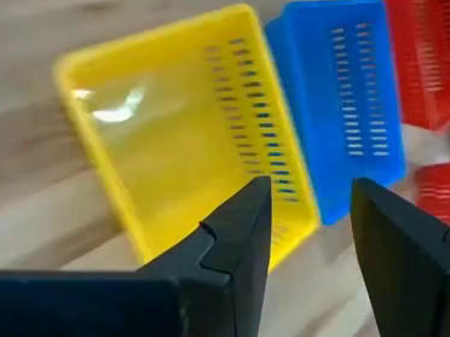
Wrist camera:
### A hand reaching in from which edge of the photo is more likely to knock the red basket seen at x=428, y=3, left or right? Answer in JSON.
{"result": "right"}

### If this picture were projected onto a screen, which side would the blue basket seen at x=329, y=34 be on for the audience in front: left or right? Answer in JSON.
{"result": "right"}

